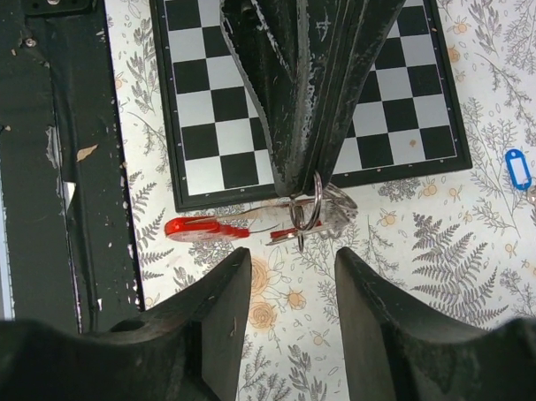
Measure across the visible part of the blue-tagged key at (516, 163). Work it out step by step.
Real span ≈ 4.9 cm
Edge pixels: (513, 149), (524, 190)
Apparent span = sqrt((524 - 513)^2 + (190 - 149)^2) = 42 px
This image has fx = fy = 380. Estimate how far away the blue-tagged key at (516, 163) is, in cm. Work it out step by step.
Depth = focal length * real span / apparent span = 380 * 4.9 / 42 = 44.3 cm
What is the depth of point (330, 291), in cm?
40.5
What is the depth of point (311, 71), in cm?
11.2
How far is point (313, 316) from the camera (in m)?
0.400
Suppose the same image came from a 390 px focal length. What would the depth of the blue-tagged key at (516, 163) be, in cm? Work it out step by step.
Depth = focal length * real span / apparent span = 390 * 4.9 / 42 = 45.5 cm
